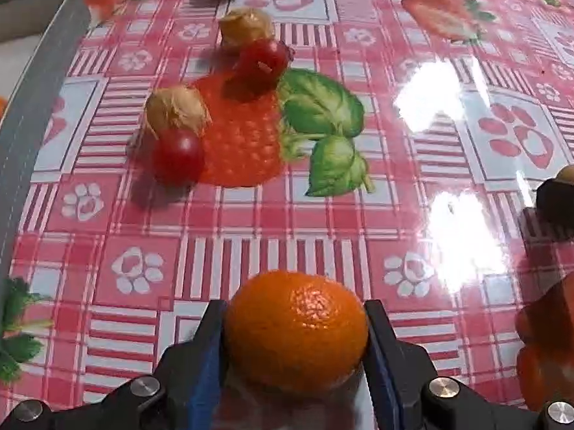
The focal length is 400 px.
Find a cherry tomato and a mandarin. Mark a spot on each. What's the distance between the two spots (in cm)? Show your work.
Cherry tomato: at (179, 159), depth ≈ 14.4 cm
Mandarin: at (294, 328), depth ≈ 9.1 cm
Difference across the image ≈ 6.3 cm
Depth difference = 14.4 - 9.1 = 5.3 cm
Distance = √(difference across the image² + depth difference²) = √(6.3² + 5.3²) = 8.2 cm
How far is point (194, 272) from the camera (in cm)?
13.6
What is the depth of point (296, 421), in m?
0.111
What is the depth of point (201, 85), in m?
0.188
